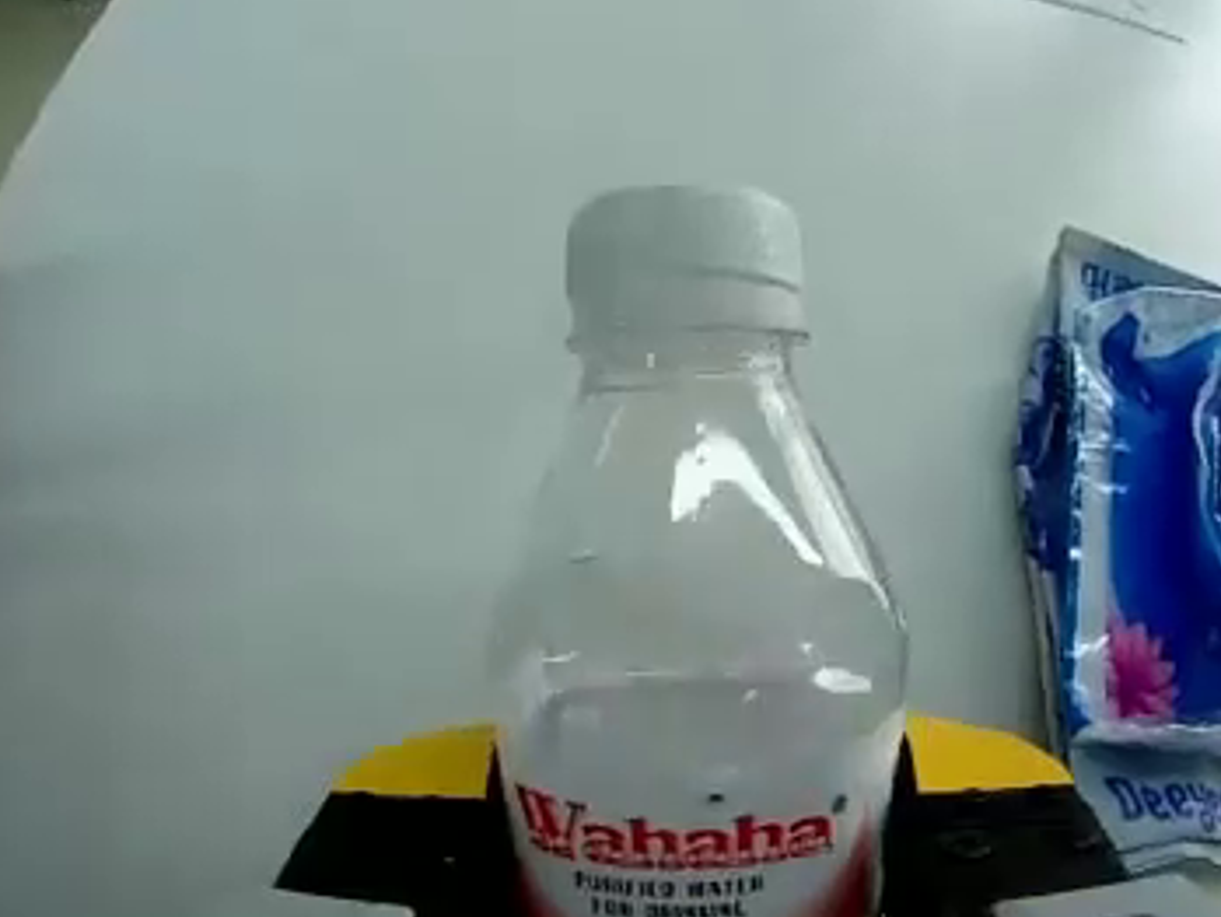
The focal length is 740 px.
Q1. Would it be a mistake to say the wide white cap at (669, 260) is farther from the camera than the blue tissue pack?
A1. yes

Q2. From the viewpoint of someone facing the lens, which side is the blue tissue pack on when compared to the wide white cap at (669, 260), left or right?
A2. left

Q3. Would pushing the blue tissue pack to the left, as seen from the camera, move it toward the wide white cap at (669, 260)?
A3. yes

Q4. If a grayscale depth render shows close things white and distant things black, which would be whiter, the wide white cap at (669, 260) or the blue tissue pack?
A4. the wide white cap

